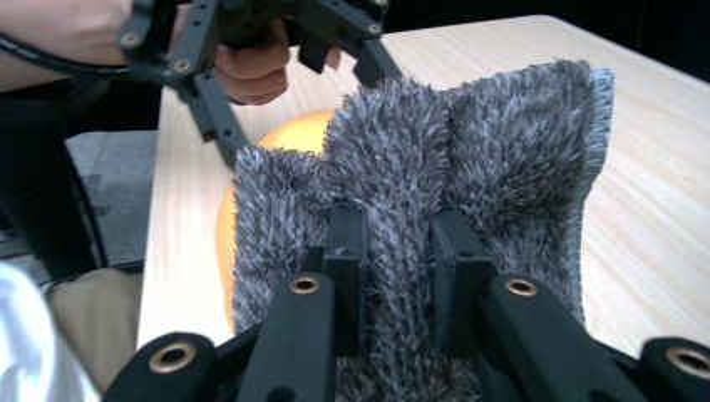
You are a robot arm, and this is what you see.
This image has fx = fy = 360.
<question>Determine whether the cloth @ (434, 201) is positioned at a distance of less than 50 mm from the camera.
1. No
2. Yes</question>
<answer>1. No</answer>
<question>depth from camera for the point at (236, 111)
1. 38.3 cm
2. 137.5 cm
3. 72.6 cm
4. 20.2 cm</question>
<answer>1. 38.3 cm</answer>
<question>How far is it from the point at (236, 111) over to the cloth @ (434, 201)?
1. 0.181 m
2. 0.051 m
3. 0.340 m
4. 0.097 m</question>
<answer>3. 0.340 m</answer>
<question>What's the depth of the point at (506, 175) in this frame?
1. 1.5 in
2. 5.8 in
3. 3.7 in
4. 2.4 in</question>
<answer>3. 3.7 in</answer>
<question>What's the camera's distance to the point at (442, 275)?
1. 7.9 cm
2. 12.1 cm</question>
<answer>1. 7.9 cm</answer>
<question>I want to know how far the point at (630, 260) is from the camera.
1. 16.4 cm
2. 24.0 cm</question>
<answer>2. 24.0 cm</answer>
